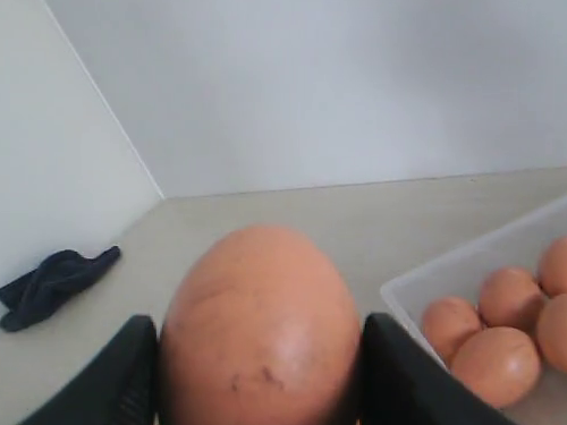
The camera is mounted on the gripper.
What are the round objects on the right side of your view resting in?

They are resting in a pale, light-coloured container.

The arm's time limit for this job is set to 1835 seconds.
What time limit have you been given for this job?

The time limit for this job is 1835 seconds.

How far is pixel (x=487, y=107) from where the picture was taken, in mm? No need to be exact.

588

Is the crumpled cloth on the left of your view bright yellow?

No, the crumpled cloth on the left is dark, close to navy or black.

how far away is pixel (x=133, y=398) from the camera in this shot
(Unit: mm) No need to be exact.

97

Tell which is farther away: the pale table at (x=412, y=212) or the dark crumpled cloth at (x=54, y=286).

dark crumpled cloth

From where the camera sits, does pixel (x=129, y=338) lie nearer than pixel (x=28, y=62)? Reply YES or NO.

YES

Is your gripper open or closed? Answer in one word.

Open

